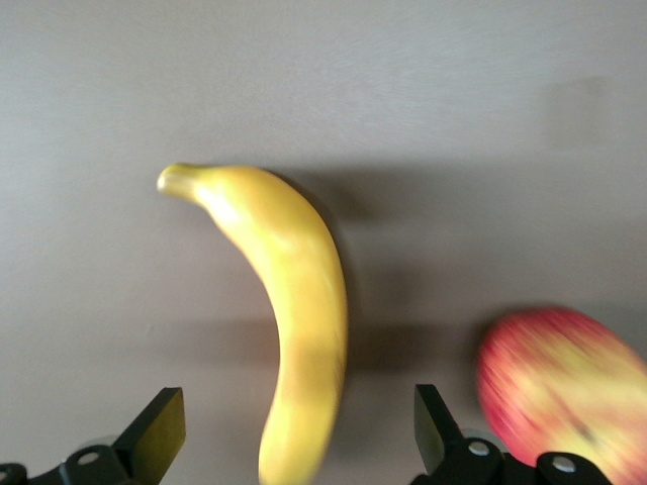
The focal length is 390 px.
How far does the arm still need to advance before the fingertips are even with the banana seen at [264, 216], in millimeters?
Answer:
About 21 millimeters.
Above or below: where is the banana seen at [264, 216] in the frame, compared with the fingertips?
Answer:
In the frame, the banana seen at [264, 216] is above the fingertips.
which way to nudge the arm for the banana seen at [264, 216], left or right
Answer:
Going by the photo, left.
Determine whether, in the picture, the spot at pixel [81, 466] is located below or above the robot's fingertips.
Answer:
The spot at pixel [81, 466] appears below the robot's fingertips in the picture.
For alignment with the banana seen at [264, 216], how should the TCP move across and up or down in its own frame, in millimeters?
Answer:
Shift 18 millimeters left and 74 millimeters up.
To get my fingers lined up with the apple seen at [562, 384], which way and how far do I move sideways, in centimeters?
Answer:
It comes to 10.3 centimeters right.
